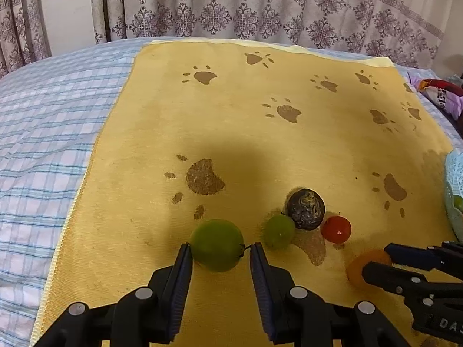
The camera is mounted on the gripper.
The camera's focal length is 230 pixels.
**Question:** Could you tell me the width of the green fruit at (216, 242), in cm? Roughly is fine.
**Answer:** 3 cm

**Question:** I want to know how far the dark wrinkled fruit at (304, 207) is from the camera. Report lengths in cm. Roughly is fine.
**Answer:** 20 cm

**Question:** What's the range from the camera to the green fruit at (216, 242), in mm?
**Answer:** 117 mm

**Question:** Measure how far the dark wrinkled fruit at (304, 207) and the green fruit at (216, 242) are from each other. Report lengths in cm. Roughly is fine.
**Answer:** 12 cm

